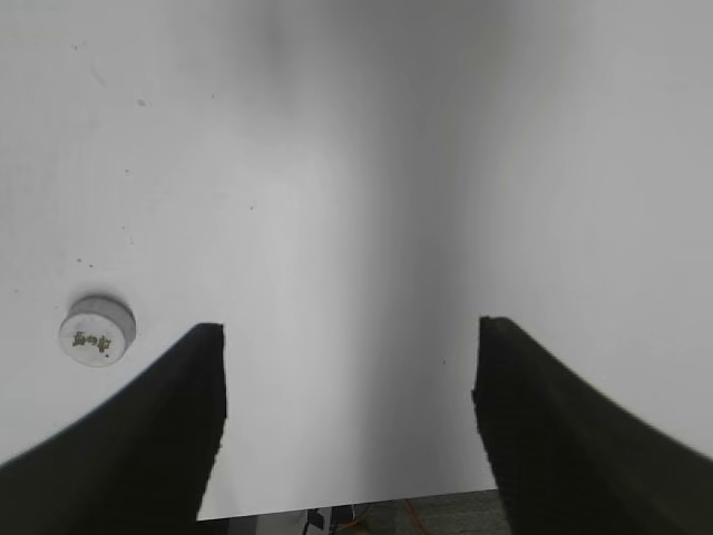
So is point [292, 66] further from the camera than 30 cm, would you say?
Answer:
no
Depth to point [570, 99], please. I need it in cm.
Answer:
roughly 20.9 cm
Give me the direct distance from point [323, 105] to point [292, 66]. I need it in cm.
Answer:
roughly 1.8 cm
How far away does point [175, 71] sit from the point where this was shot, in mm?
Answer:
roughly 204 mm
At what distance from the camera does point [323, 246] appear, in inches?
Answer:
roughly 9.2 in
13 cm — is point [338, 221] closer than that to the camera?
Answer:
no
